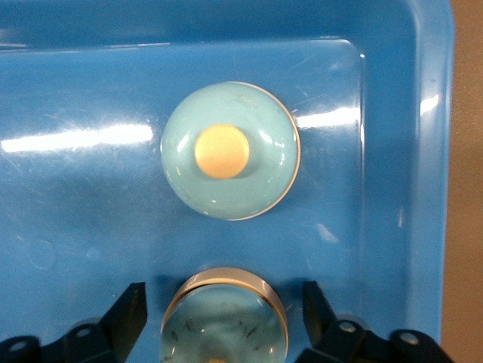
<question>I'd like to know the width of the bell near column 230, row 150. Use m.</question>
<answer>0.058 m</answer>
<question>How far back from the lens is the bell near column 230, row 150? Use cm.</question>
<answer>10.4 cm</answer>
